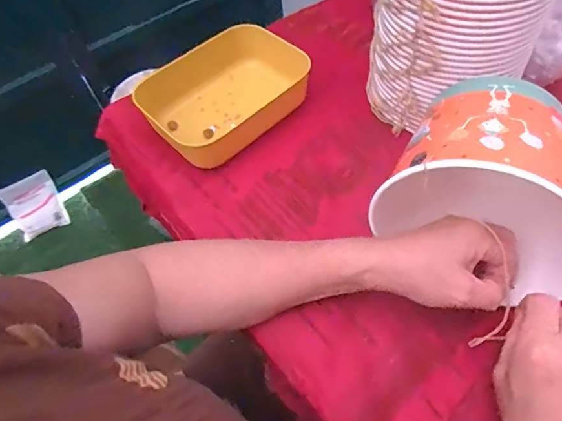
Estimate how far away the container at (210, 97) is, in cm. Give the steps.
Edges: (164, 139), (289, 42)
Physical span ≈ 19.0 cm
Span in pixels = √((289 - 164)² + (139 - 42)²) = 158 px
Focal length ≈ 420 px
Distance = focal length · physical span / span in pixels = 420 · 19.0 / 158 = 50.5 cm
